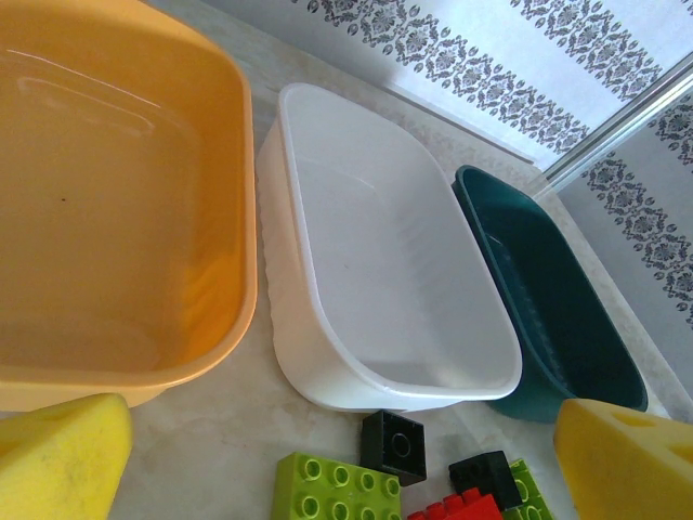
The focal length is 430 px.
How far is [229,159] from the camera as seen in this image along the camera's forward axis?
25.2 centimetres

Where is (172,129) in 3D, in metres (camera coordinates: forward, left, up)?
(0.299, 0.118, 0.095)

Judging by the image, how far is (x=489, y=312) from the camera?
299 mm

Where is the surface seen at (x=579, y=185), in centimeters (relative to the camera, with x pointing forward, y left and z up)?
(83.6, -47.6, 15.4)

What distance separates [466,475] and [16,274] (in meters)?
0.267

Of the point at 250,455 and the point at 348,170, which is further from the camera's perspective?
the point at 348,170

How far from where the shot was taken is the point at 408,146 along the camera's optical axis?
0.379m

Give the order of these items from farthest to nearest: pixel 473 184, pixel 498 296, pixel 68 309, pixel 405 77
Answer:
pixel 405 77, pixel 473 184, pixel 498 296, pixel 68 309

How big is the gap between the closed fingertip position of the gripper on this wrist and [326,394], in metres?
0.134

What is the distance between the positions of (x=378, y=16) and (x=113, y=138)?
0.397 metres

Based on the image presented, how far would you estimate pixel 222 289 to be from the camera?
20.1 centimetres

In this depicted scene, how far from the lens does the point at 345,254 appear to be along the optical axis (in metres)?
0.336

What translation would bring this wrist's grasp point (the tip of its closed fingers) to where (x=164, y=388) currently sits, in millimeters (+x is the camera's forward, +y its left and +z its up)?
(52, 61, -9)

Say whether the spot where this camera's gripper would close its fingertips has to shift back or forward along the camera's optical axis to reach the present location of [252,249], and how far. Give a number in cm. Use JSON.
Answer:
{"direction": "forward", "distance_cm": 10.3}

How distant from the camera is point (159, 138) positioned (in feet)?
0.947

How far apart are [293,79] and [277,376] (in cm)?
34.1

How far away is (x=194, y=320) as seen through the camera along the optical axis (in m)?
0.216

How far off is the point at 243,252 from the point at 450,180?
41.0cm

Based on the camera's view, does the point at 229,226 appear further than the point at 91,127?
No

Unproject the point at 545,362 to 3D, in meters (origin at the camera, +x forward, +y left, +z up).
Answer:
(0.415, -0.202, -0.097)

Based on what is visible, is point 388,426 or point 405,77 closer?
point 388,426

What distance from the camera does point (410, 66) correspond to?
1.956 ft

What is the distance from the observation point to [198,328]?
0.208 m

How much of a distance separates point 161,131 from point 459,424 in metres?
0.294

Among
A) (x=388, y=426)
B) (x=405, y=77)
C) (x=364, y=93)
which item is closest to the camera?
(x=388, y=426)

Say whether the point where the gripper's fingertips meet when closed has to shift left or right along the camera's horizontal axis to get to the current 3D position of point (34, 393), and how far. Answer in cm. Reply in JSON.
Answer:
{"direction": "left", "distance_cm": 9.8}

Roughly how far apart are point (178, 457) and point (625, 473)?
177mm
